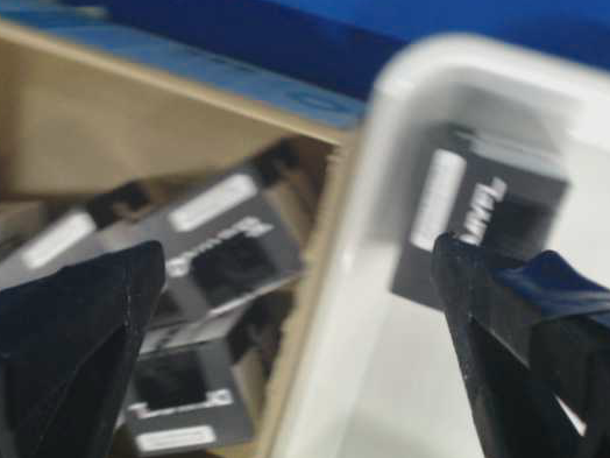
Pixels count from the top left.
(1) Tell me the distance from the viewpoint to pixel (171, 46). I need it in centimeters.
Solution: roughly 31 centimeters
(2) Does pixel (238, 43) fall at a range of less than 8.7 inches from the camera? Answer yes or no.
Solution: no
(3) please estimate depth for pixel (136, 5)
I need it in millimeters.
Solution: roughly 327 millimeters
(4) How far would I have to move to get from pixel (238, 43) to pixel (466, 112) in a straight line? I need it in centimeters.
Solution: roughly 10 centimeters
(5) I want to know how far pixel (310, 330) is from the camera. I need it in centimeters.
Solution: roughly 30 centimeters
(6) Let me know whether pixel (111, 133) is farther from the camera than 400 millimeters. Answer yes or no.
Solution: no
